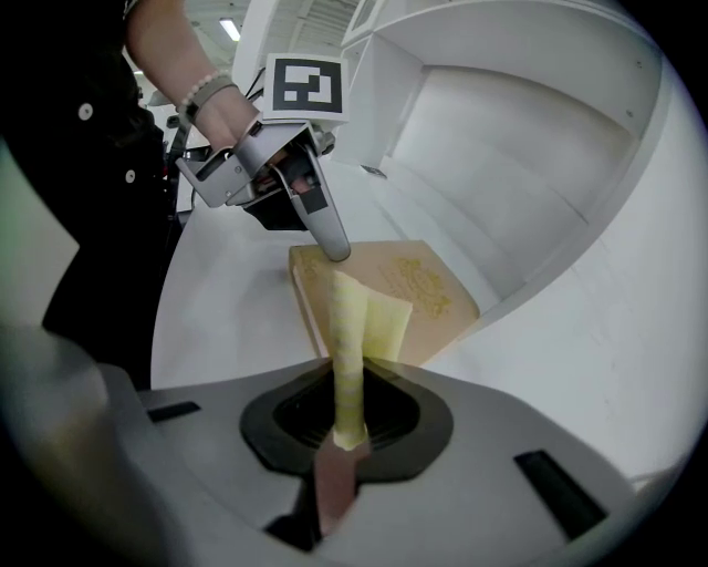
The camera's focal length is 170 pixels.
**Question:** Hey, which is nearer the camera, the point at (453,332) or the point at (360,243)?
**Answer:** The point at (453,332) is in front.

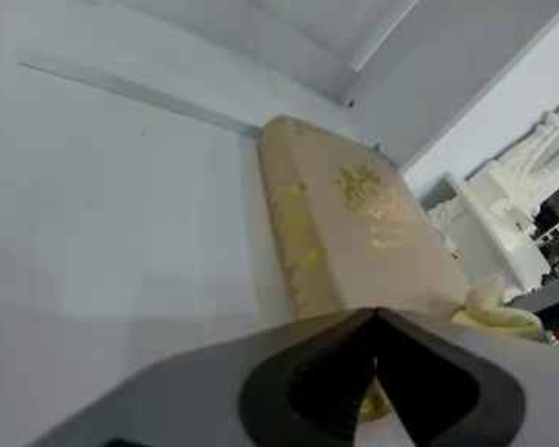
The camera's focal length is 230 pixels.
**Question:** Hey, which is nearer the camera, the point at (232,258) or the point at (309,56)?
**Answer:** The point at (232,258) is in front.

